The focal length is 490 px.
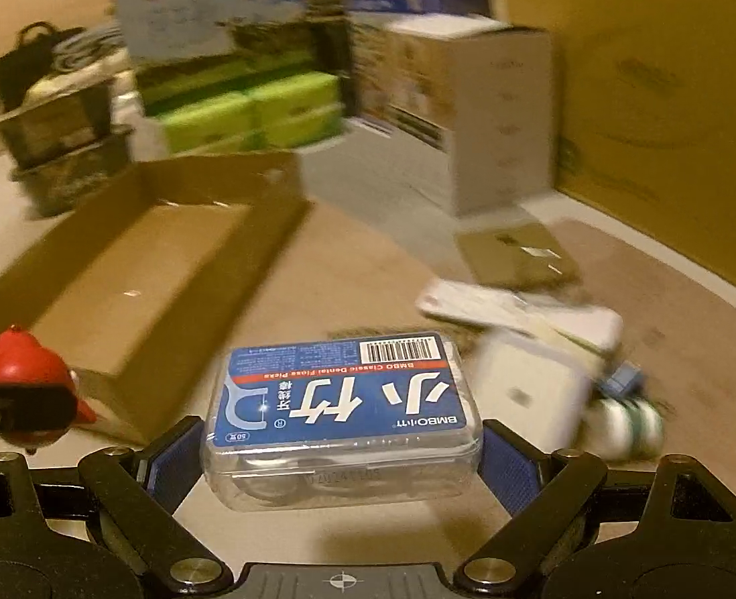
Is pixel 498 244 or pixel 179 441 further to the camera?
pixel 498 244

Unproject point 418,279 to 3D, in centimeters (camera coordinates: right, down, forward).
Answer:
(4.2, -1.7, 41.7)

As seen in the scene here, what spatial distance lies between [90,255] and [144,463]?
47.1 centimetres

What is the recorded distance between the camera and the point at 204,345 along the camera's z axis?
0.351 metres

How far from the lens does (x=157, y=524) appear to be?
66mm

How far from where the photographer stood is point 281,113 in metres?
0.663

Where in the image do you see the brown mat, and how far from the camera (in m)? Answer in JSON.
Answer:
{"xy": [732, 352], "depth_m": 0.306}

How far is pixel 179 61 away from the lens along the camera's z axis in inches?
23.97

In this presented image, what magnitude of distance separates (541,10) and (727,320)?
13.77 inches

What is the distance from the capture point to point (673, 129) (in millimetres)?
365

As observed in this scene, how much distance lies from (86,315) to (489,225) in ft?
1.293

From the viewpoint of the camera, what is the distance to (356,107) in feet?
2.516

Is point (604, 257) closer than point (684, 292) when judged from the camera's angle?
No

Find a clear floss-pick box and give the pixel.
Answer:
(344, 412)

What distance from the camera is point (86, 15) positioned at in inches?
50.45

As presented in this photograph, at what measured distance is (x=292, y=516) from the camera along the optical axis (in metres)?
0.253

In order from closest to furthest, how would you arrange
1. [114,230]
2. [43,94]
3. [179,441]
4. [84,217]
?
[179,441], [84,217], [114,230], [43,94]

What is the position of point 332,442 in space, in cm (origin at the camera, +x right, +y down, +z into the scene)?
(-0.9, 3.7, 12.6)

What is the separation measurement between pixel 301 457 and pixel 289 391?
22 millimetres
